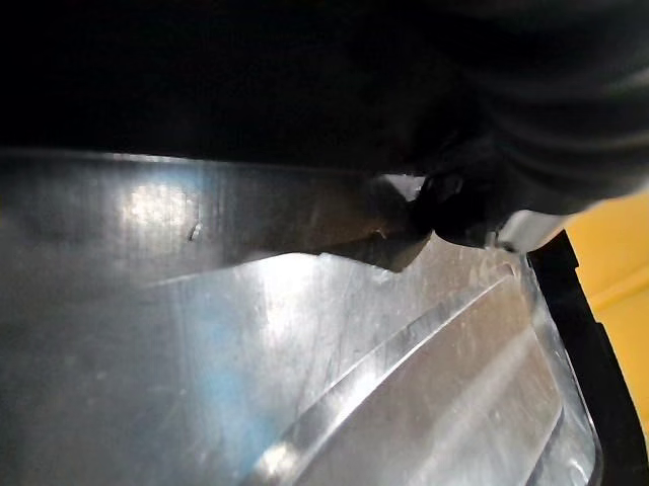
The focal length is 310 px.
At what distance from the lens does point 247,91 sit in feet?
0.164

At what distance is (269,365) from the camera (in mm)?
66

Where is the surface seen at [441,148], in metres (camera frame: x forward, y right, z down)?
(0.077, 0.027, -0.027)

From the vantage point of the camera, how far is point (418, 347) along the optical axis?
0.368 feet

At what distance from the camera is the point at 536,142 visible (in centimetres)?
4.8

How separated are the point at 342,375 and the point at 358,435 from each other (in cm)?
2.8

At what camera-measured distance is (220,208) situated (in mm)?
60

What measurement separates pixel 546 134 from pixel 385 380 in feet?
0.254

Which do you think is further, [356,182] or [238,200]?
[356,182]

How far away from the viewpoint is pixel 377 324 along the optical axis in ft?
0.313

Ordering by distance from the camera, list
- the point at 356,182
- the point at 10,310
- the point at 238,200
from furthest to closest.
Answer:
the point at 356,182, the point at 238,200, the point at 10,310

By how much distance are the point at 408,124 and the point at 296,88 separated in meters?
0.028

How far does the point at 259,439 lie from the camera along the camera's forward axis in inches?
2.70

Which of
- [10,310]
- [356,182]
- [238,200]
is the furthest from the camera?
[356,182]

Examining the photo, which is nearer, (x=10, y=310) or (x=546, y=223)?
(x=10, y=310)

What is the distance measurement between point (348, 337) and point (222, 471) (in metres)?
0.042

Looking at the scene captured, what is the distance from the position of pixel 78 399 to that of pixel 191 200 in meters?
0.036

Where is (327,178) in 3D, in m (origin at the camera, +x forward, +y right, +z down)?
(0.077, -0.002, -0.019)

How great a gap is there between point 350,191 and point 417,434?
0.089m

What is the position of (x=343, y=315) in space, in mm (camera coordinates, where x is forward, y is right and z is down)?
(82, 3, 17)

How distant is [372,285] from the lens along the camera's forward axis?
92mm

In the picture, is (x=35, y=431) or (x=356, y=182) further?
(x=356, y=182)

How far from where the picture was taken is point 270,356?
0.217ft
